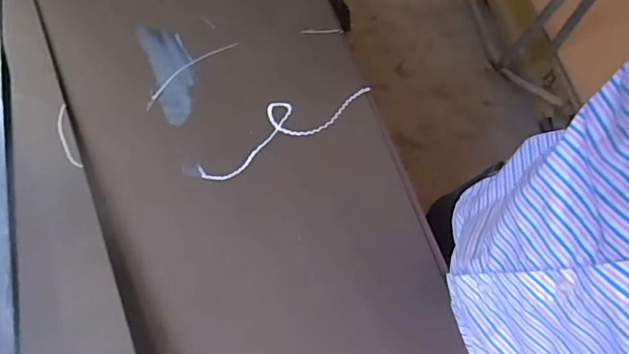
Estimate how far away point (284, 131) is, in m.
0.68
